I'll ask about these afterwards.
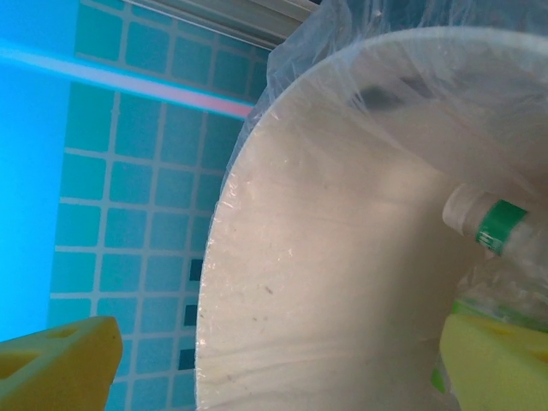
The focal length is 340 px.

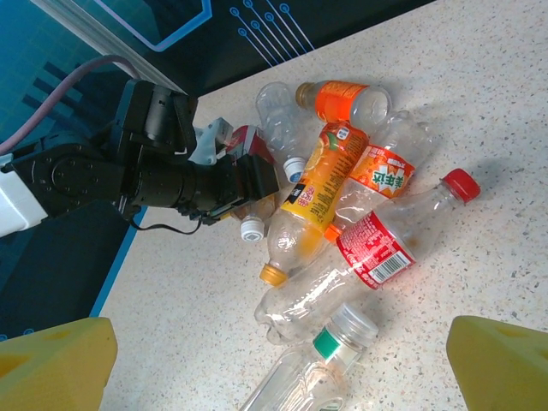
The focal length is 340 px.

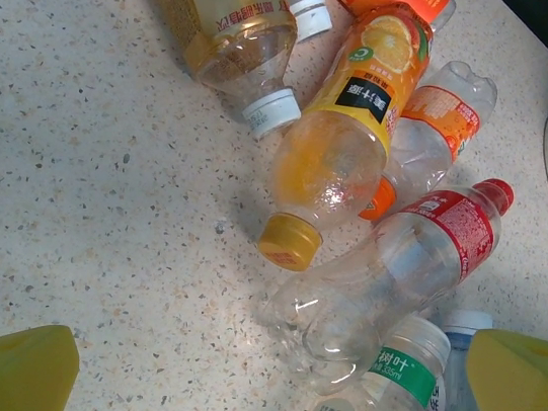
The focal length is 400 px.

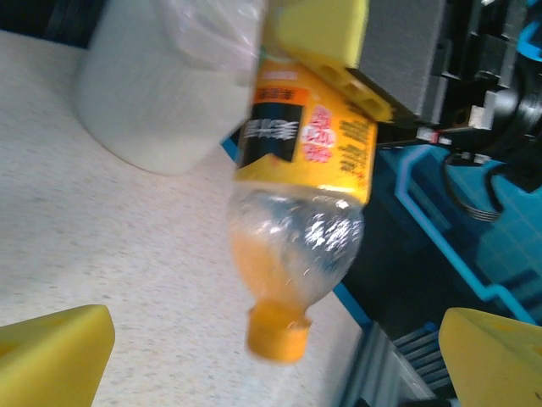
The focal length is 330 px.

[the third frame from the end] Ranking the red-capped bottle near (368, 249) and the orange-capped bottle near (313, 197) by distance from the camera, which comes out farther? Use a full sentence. Measured from the camera, the farther of the red-capped bottle near (368, 249) and the orange-capped bottle near (313, 197) is the orange-capped bottle.
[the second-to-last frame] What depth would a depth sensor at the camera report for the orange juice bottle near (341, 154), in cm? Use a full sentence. From where the picture was taken, the orange juice bottle near (341, 154) is about 20.8 cm away.
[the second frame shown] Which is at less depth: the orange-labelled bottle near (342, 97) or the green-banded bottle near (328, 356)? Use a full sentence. For the orange-labelled bottle near (342, 97) versus the green-banded bottle near (328, 356), closer to the camera is the green-banded bottle.
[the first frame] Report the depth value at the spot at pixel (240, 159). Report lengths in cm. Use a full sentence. Looking through the camera, the spot at pixel (240, 159) is about 19.6 cm away.
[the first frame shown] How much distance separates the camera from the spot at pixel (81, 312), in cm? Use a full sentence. Relative to the camera, the spot at pixel (81, 312) sits at a depth of 26.7 cm.
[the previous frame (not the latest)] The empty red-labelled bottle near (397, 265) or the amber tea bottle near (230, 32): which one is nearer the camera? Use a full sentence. Comparing the empty red-labelled bottle near (397, 265) with the amber tea bottle near (230, 32), the nearer to the camera is the amber tea bottle.
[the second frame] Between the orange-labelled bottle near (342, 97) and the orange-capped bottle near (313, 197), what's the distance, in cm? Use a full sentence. A string stretched from the orange-labelled bottle near (342, 97) to the orange-capped bottle near (313, 197) would measure 12.9 cm.
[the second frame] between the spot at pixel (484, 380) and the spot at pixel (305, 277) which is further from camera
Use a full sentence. Looking at the spot at pixel (484, 380) and the spot at pixel (305, 277), the one further back is the spot at pixel (305, 277).
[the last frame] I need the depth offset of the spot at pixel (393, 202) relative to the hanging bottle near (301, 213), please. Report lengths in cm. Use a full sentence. The depth of the spot at pixel (393, 202) exceeds that of the hanging bottle near (301, 213) by 49.0 cm.
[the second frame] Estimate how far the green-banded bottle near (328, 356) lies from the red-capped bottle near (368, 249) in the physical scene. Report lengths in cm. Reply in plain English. Straight-line distance, the red-capped bottle near (368, 249) to the green-banded bottle near (328, 356): 9.8 cm.
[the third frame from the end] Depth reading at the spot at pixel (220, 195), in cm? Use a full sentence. The camera sees the spot at pixel (220, 195) at a depth of 39.5 cm.
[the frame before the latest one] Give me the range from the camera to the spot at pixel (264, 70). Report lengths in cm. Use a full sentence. The scene depth at the spot at pixel (264, 70) is 20.9 cm.
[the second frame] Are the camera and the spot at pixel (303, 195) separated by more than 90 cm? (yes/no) No.
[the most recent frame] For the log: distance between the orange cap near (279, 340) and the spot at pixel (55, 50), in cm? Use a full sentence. The direct distance between the orange cap near (279, 340) and the spot at pixel (55, 50) works out to 58.7 cm.
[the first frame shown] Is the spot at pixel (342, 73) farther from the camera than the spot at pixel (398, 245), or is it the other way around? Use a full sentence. Comparing the spot at pixel (342, 73) with the spot at pixel (398, 245), the object at greater depth is the spot at pixel (398, 245).
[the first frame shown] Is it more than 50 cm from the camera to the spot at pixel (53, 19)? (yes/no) No.
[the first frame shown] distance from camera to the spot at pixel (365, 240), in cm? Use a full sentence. The spot at pixel (365, 240) appears at a camera distance of 25.9 cm.
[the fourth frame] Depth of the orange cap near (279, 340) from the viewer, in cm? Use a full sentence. The photo places the orange cap near (279, 340) at a depth of 14.8 cm.
